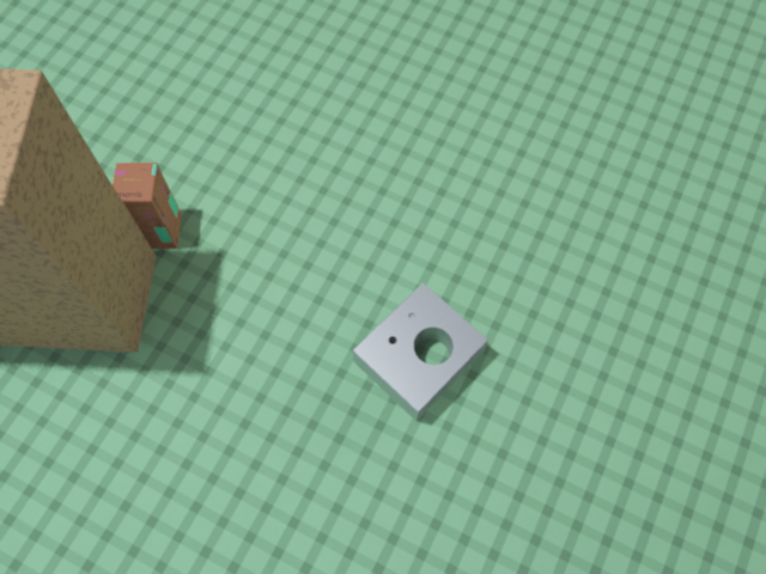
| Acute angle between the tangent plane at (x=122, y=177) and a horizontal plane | 0° |
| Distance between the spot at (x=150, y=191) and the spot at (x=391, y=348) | 8 in |
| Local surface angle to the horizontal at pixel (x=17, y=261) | 90° |
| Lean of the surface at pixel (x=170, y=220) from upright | 0° |
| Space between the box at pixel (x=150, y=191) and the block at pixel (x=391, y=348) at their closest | 7 in |
